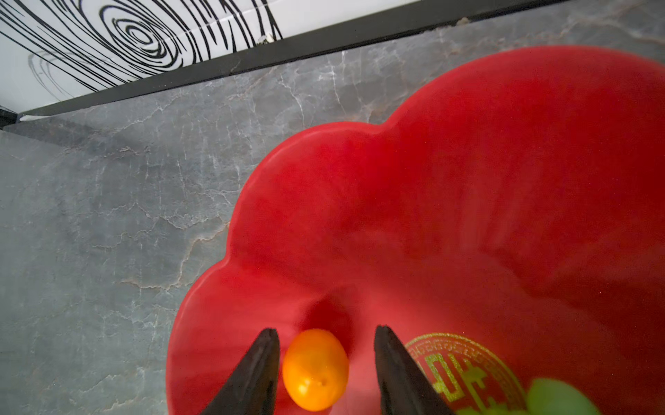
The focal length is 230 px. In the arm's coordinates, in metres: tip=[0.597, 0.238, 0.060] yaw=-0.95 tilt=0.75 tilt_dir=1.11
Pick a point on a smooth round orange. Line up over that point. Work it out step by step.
Smooth round orange: pixel (315, 366)
Where the gripper would land: (351, 315)
Offset right in the image ≈ -0.009 m
Offset up in the image ≈ -0.017 m
Image right, in the arm's axes = (cos(yaw), sin(yaw)) = (cos(-0.95), sin(-0.95)) = (0.582, -0.813)
Image up, in the arm's axes = (-sin(yaw), cos(yaw)) = (0.813, 0.582)
Move = offset right × image right + offset up × image up = -0.009 × (0.582, -0.813) + (-0.017) × (0.813, 0.582) = (-0.019, -0.003) m
New position = tip + move = (0.597, 0.238) + (-0.019, -0.003) = (0.578, 0.235) m
Distance to move = √((-0.019)² + (-0.003)²) = 0.019 m
Lined up to begin with (within 0.02 m)? 0.019 < 0.02, so yes
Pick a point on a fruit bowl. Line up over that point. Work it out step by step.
Fruit bowl: pixel (467, 223)
Where the gripper would land: (351, 315)
Offset right in the image ≈ 0.059 m
Offset up in the image ≈ 0.044 m
Image right, in the arm's axes = (cos(yaw), sin(yaw)) = (cos(-0.95), sin(-0.95)) = (0.582, -0.813)
Image up, in the arm's axes = (-sin(yaw), cos(yaw)) = (0.813, 0.582)
Move = offset right × image right + offset up × image up = 0.059 × (0.582, -0.813) + 0.044 × (0.813, 0.582) = (0.070, -0.022) m
New position = tip + move = (0.597, 0.238) + (0.070, -0.022) = (0.667, 0.216) m
Distance to move = √(0.070² + (-0.022)²) = 0.073 m
Lined up to begin with (within 0.02 m)? 0.073 ≥ 0.02, so no
